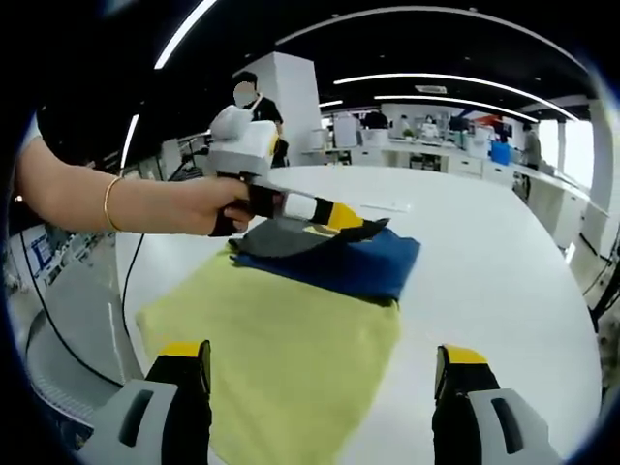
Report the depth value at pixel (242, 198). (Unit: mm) Maybe 185mm.
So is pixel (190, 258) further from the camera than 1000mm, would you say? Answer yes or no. No
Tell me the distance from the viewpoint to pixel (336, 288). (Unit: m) I'd say 0.266m.
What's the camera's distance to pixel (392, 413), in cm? 12.3cm from the camera.
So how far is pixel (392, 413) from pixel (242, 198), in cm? The distance is about 23.9cm.
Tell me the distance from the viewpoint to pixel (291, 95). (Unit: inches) Estimated at 93.4in.
